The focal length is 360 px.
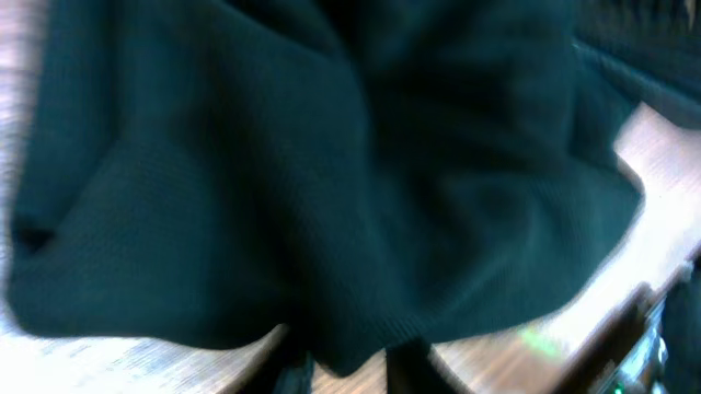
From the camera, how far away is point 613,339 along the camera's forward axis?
1.154ft

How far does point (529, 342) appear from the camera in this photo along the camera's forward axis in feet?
0.914

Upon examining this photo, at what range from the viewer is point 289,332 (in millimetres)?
77

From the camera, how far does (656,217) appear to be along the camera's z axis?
1.252ft

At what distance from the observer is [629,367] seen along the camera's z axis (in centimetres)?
33.1

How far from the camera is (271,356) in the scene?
0.067 meters

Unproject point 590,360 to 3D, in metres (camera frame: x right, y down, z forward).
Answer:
(0.231, 0.156, 0.338)

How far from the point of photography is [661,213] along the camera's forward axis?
15.17 inches

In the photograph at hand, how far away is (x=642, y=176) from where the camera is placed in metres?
0.322

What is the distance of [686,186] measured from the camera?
1.357 ft
